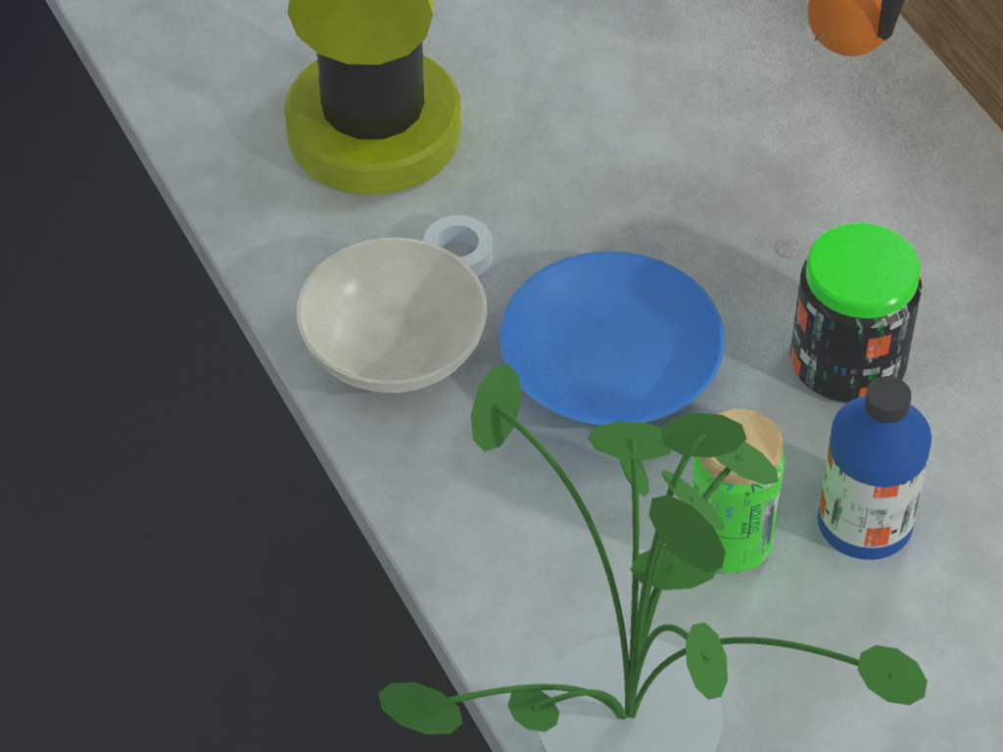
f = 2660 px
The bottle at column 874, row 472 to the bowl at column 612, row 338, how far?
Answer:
That's roughly 28 centimeters.
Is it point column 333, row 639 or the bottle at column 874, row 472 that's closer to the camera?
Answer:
The bottle at column 874, row 472, by the look of it.
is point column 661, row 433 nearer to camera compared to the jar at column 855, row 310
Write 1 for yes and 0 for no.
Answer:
1
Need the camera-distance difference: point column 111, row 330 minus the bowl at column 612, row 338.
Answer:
89 centimeters farther.
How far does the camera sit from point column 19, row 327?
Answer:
About 288 centimeters from the camera.
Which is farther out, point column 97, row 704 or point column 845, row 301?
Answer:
Point column 97, row 704 is more distant.
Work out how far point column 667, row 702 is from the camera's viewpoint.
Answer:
Roughly 167 centimeters.
